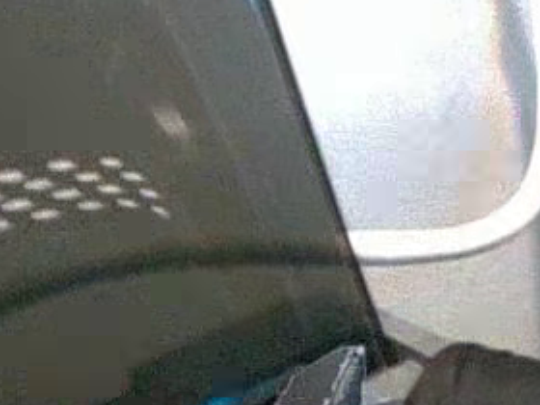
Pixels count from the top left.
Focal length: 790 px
Any idea how far the spot at (x=45, y=53) is from the spot at (x=70, y=253) (inches)? Answer in a sentence.
The segment joining the spot at (x=45, y=53) and the spot at (x=70, y=253) has a length of 3.1 inches.
What distance is the spot at (x=70, y=253) from the camera at (inches)? Answer in a sentence.
The distance from the camera to the spot at (x=70, y=253) is 13.3 inches.
farther from camera: the spot at (x=257, y=319) than the spot at (x=380, y=80)?
Nope
Depth reading at the spot at (x=253, y=24) (inches)? Answer in a sentence.
In this image, the depth of the spot at (x=253, y=24) is roughly 14.2 inches.
how far the spot at (x=253, y=24) from the spot at (x=141, y=251)
Answer in inches. Answer in a sentence.
As the crow flies, the spot at (x=253, y=24) to the spot at (x=141, y=251) is 4.4 inches.
What is the distance between the camera and the spot at (x=45, y=53) (inches)? Answer in a sentence.
The camera sees the spot at (x=45, y=53) at a depth of 13.0 inches.
Give me the depth of the spot at (x=141, y=251). Answer in inches. Answer in a sentence.
In camera coordinates, the spot at (x=141, y=251) has a depth of 13.8 inches.
